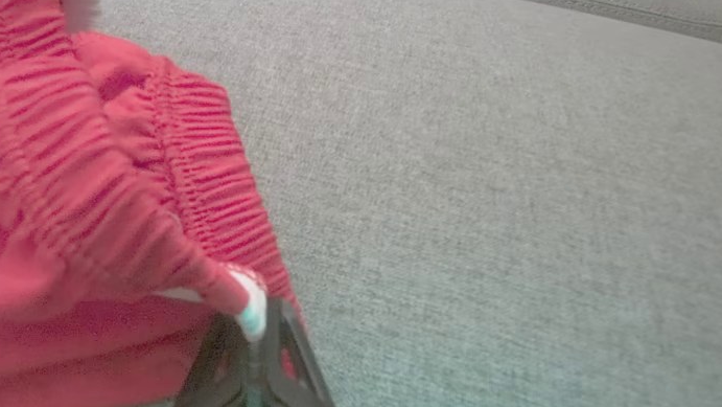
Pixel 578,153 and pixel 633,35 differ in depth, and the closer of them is pixel 578,153.
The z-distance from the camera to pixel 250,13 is 23.2 centimetres.
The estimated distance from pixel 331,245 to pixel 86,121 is 7.0 centimetres.
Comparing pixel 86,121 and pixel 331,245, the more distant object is pixel 331,245.
